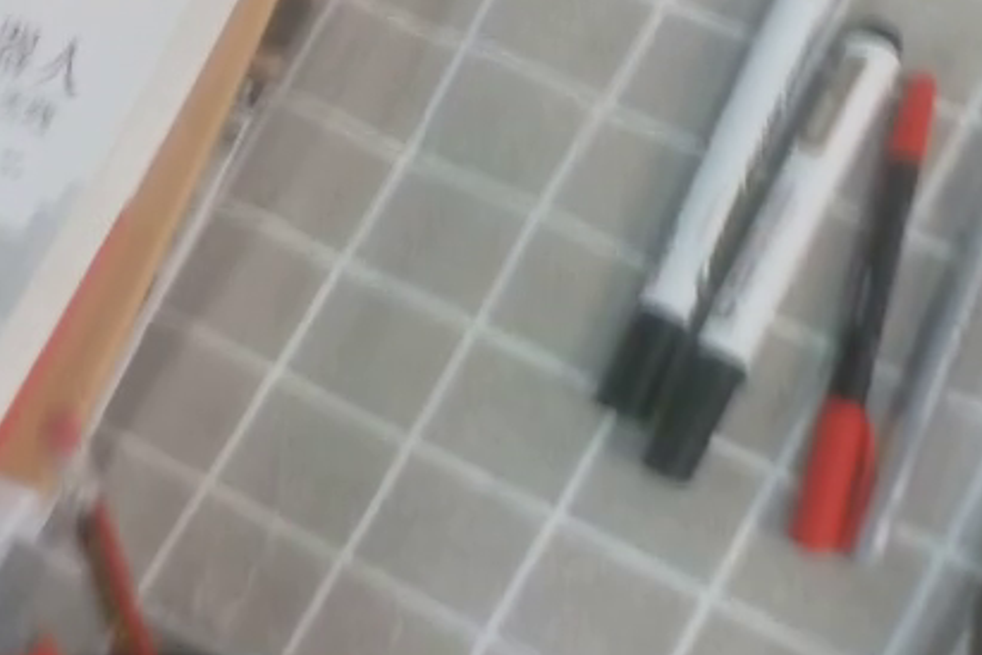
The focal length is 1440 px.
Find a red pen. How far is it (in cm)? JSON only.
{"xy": [839, 464], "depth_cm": 38.0}
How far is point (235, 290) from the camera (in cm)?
43.3
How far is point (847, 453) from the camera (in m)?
0.380
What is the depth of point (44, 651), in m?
0.299
